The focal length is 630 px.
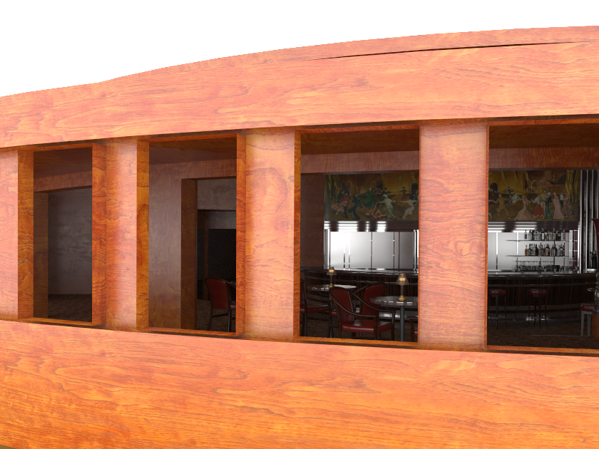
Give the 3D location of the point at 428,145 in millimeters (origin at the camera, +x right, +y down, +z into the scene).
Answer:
(864, -525, 4273)

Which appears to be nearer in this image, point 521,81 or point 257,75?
point 521,81

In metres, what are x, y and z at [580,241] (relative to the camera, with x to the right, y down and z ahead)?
(6.87, 0.43, 15.63)

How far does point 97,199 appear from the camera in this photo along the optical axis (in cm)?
498

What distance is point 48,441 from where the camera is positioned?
4.99 meters

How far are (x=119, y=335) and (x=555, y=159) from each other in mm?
4565

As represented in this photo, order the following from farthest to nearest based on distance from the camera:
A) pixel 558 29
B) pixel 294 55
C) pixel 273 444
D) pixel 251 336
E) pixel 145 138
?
1. pixel 294 55
2. pixel 558 29
3. pixel 145 138
4. pixel 251 336
5. pixel 273 444

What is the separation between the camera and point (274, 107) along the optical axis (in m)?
4.33

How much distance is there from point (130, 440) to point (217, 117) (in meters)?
2.47

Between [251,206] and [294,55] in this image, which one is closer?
[251,206]

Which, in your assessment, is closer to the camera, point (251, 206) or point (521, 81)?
point (521, 81)

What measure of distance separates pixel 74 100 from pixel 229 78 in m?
1.38

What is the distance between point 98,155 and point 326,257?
11.7m

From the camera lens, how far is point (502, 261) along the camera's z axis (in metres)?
16.1

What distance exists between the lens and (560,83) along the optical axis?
392 centimetres

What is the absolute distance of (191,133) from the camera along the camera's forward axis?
4781mm

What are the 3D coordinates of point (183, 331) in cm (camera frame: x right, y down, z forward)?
(-86, 79, 463)

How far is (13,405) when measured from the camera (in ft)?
17.0

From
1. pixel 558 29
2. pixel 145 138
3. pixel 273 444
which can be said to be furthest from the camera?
pixel 558 29

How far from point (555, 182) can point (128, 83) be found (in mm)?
13432

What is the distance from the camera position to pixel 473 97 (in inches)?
158

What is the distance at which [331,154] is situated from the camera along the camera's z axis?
6.98m

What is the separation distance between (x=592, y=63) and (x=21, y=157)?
14.4 ft
